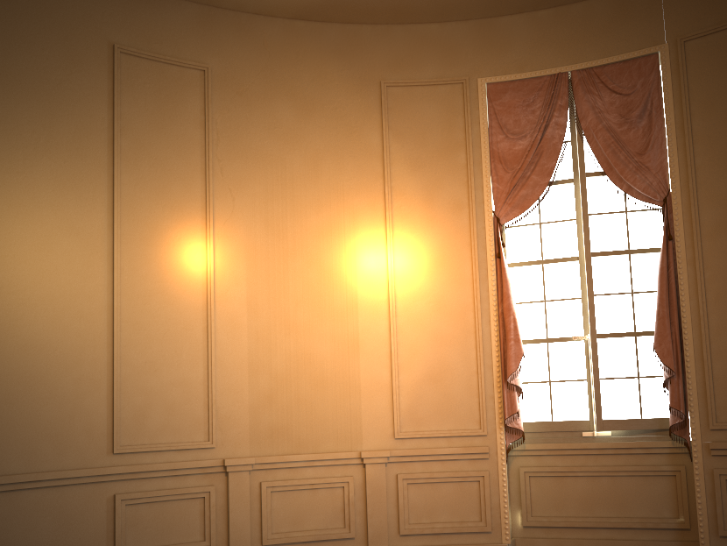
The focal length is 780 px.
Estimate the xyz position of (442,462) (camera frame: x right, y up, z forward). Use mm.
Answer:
(597, -1426, 5765)

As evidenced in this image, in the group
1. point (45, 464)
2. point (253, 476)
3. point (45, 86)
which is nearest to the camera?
point (45, 464)

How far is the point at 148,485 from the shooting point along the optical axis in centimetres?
518

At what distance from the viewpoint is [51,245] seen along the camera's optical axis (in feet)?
16.5

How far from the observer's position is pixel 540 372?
5977 mm

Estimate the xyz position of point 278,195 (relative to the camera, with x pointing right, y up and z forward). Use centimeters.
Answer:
(-65, 59, 597)

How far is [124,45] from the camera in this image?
221 inches

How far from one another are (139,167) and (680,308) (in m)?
3.94

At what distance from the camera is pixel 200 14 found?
19.6 ft

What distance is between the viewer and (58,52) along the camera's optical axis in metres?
5.30

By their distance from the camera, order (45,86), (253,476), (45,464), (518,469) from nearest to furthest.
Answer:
(45,464) → (45,86) → (253,476) → (518,469)

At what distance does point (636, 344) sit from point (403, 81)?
272 centimetres

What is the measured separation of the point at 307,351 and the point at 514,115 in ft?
7.99

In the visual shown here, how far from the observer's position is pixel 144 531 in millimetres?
5111

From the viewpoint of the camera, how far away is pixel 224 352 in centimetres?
561

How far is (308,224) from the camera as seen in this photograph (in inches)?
236

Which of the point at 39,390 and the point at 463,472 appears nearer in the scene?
the point at 39,390

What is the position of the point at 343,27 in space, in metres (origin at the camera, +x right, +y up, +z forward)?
(-0.15, 1.95, 6.34)

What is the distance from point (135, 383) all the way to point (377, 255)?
2.03m

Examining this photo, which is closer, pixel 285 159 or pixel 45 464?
pixel 45 464

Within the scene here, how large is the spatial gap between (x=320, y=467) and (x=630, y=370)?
2407 mm

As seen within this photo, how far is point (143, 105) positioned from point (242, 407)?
2257 millimetres

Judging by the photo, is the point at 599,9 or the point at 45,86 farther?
the point at 599,9
